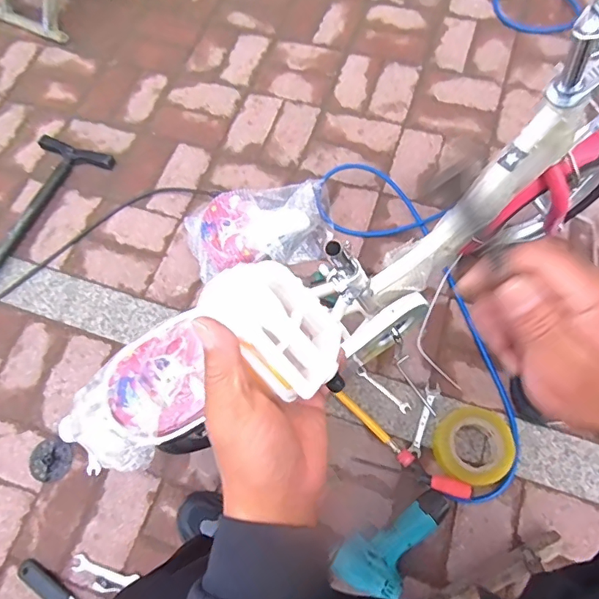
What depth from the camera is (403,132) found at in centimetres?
113.6

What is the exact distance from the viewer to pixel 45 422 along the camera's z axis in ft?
3.043

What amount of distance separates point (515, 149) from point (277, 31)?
0.975 metres

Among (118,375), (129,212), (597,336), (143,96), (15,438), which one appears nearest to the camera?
(597,336)

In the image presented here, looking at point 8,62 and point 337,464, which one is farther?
point 8,62

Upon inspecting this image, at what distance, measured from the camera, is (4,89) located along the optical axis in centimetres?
130.7

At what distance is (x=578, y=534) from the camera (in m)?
0.780

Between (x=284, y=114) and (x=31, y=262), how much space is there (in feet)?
2.252

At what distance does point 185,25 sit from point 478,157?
35.05 inches

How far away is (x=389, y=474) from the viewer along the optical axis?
0.833 metres

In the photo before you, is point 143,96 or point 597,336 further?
point 143,96

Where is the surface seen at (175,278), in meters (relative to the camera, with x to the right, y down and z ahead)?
(-0.266, -0.045, 1.024)

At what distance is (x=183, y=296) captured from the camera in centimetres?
101.0

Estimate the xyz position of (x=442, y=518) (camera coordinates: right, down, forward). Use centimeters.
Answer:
(23.9, 36.6, 79.7)

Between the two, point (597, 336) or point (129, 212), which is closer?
point (597, 336)

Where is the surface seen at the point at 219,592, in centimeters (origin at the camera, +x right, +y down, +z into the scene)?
(-4.6, 17.0, 27.7)

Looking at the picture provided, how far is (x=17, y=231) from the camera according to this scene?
1087mm

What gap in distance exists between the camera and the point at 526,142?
58.6 cm

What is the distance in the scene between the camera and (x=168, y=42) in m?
1.328

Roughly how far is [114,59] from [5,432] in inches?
39.53

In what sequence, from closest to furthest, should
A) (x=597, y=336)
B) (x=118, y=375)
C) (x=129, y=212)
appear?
(x=597, y=336), (x=118, y=375), (x=129, y=212)

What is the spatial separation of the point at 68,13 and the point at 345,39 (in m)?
0.823

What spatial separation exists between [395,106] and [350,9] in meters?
0.385
